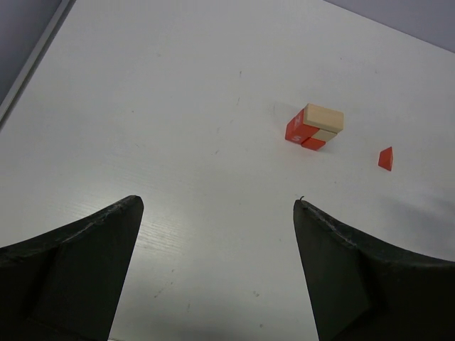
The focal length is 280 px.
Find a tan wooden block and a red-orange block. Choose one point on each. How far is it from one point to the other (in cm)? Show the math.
Tan wooden block: pixel (329, 120), depth ≈ 41.0 cm
Red-orange block: pixel (386, 155), depth ≈ 49.8 cm
Offset in the image plane ≈ 14.3 cm
Depth offset = 49.8 − 41.0 = 8.8 cm
Straight-line distance = √(offset in the image plane² + depth offset²) = √(14.3² + 8.8²) = 16.8 cm
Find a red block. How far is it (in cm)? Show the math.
Pixel: (299, 131)
Opposite edges: (291, 120), (306, 139)
Apparent span = √((306 − 291)² + (139 − 120)²) = 24 px
Actual span ≈ 3.9 cm
Depth = focal length × actual span ÷ apparent span = 280 × 3.9 ÷ 24 = 45.5 cm
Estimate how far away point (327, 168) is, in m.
0.47
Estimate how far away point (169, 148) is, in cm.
41.7
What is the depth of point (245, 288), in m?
0.38
